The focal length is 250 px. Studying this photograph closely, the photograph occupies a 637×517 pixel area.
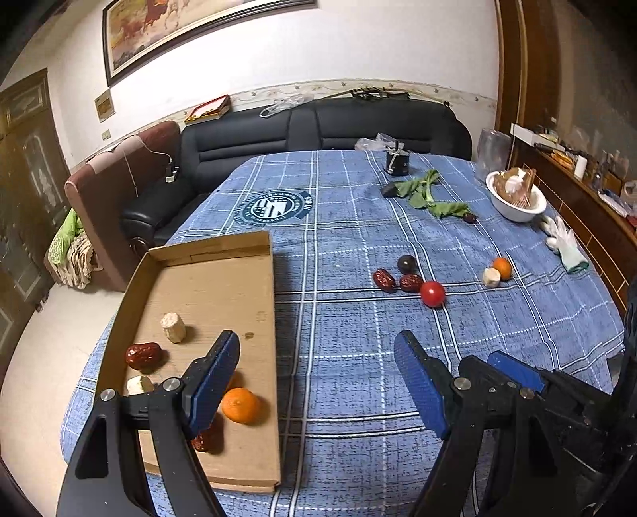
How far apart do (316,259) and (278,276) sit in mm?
59

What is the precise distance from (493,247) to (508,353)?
0.190 meters

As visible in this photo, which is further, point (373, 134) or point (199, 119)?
point (199, 119)

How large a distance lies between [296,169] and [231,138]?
1.005 metres

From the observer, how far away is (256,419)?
0.188m

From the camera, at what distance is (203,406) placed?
6.9 centimetres

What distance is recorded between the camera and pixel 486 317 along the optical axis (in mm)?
246

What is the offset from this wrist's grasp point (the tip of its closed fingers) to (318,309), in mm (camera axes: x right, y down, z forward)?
(2, 14, 152)

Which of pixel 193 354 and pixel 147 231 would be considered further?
pixel 147 231

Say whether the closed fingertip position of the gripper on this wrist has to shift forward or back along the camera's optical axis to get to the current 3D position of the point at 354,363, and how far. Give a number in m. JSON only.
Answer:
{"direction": "forward", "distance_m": 0.100}

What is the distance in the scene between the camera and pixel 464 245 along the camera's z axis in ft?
1.100

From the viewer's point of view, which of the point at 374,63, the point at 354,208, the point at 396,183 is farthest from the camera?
the point at 374,63

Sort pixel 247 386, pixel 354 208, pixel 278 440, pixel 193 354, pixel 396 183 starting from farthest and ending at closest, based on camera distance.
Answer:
1. pixel 396 183
2. pixel 354 208
3. pixel 193 354
4. pixel 247 386
5. pixel 278 440

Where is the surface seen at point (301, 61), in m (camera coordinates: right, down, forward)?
(-0.099, -1.307, 1.142)

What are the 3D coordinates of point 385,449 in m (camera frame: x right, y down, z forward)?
(0.058, 0.157, 0.162)

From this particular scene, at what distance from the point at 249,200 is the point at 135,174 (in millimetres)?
1301

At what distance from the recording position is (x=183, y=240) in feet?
1.310

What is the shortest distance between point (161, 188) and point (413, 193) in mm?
1493

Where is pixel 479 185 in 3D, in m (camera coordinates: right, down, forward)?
(0.402, -0.205, 0.487)

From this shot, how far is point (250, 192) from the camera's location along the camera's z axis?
1.727 feet

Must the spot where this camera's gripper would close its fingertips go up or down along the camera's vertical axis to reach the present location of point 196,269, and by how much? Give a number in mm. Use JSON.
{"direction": "up", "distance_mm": 32}

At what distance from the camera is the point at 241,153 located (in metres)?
1.347

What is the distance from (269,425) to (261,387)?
0.040m

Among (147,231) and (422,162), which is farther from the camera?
(147,231)

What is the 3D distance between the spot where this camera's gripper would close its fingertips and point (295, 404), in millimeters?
119

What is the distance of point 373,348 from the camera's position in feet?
0.791

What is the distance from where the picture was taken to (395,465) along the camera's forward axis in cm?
14.8
